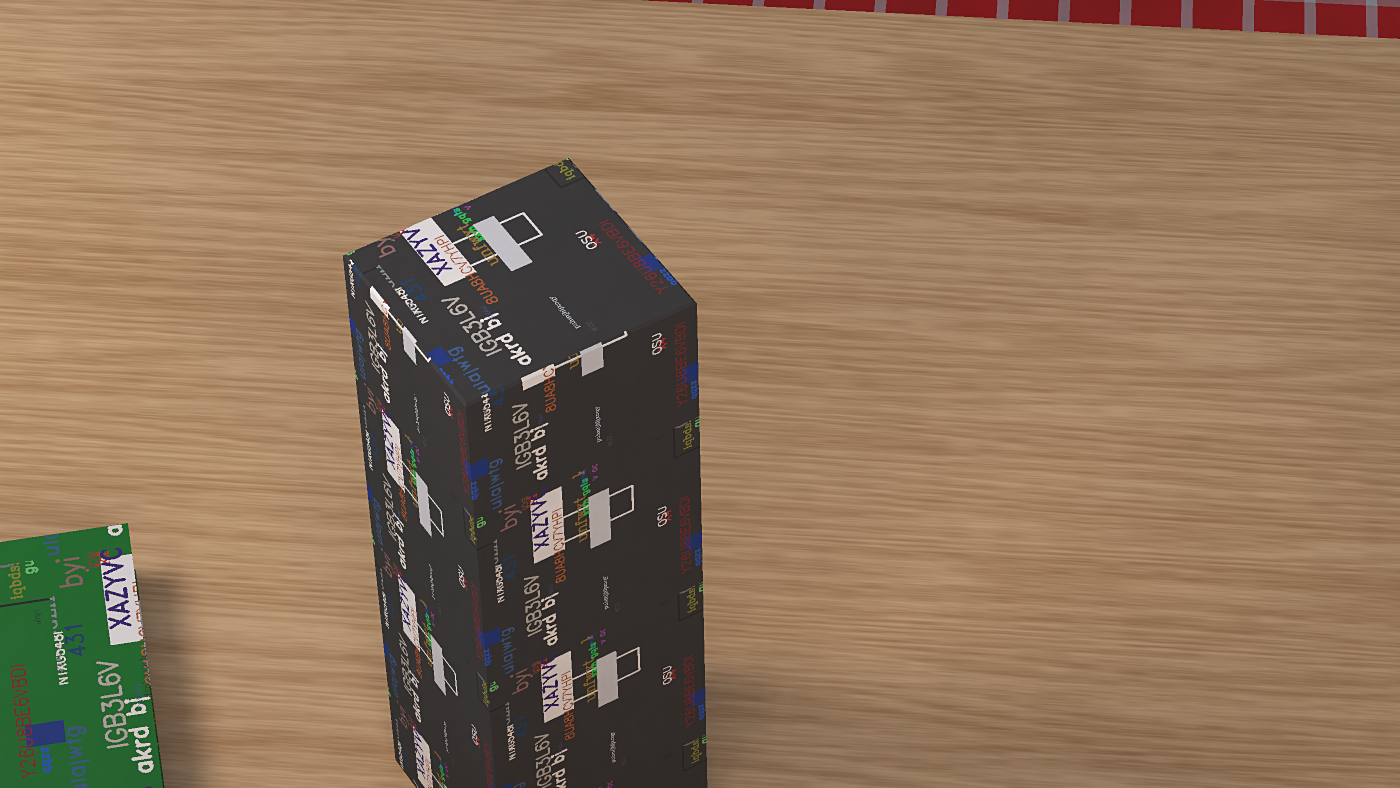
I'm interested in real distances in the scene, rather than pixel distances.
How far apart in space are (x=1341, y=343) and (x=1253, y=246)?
5.4 centimetres

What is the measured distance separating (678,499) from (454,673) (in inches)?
3.50

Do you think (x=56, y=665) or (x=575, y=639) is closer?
(x=575, y=639)

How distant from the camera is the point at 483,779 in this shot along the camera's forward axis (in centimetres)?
128.4

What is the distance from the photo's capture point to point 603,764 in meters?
1.300

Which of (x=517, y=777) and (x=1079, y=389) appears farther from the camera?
(x=1079, y=389)

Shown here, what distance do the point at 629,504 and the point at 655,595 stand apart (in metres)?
0.045

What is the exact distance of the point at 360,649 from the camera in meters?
1.393

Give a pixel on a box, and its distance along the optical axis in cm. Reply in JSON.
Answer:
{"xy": [534, 493], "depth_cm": 119.8}

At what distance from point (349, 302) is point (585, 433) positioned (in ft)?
0.255

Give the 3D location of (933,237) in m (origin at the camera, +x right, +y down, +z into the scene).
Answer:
(0.082, -0.055, 1.519)

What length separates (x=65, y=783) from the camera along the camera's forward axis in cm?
132.6

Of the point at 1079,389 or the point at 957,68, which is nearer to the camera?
the point at 1079,389

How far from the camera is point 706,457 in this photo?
57.02 inches

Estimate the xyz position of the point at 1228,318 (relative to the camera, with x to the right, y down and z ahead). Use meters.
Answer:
(0.182, -0.026, 1.490)

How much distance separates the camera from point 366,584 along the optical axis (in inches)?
55.58

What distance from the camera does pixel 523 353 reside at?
3.841 ft

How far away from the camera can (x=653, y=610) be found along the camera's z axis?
1264 millimetres
